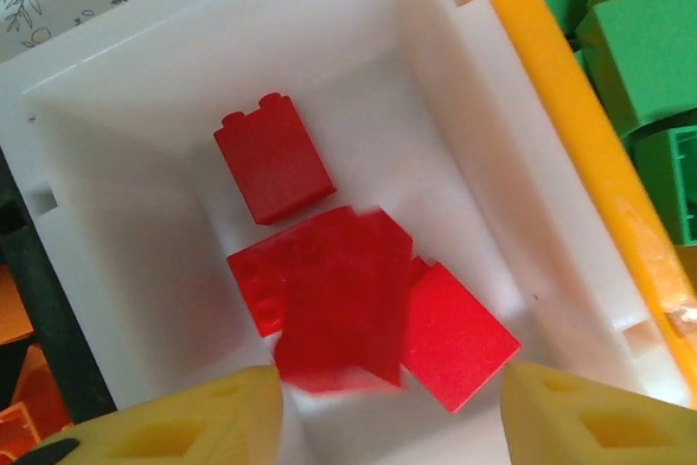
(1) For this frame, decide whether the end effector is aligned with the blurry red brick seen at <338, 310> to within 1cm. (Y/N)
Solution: N
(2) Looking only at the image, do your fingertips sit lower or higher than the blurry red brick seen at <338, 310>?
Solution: lower
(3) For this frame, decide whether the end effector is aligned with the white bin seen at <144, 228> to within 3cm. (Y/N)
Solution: N
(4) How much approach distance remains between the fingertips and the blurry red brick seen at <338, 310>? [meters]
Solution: ~0.051m
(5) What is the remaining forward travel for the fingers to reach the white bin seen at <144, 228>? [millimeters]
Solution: ~56mm
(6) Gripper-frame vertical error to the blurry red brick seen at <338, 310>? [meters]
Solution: 0.020m down
